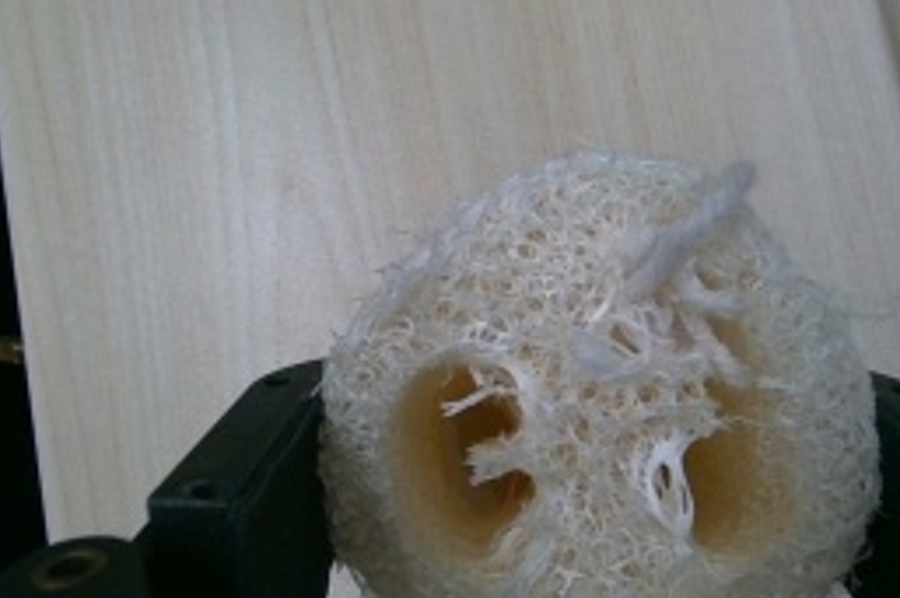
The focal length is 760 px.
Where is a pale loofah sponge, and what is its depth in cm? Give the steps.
Pixel: (600, 459)
Opposite edges: (365, 587), (819, 291)
Span in pixels = sqrt((819 - 365)^2 + (587 - 291)^2) = 542 px
Real span ≈ 5.3 cm
Depth = focal length * real span / span in pixels = 760 * 5.3 / 542 = 7.4 cm
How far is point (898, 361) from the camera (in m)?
0.16
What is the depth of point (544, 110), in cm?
17.4
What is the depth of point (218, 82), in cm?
18.1
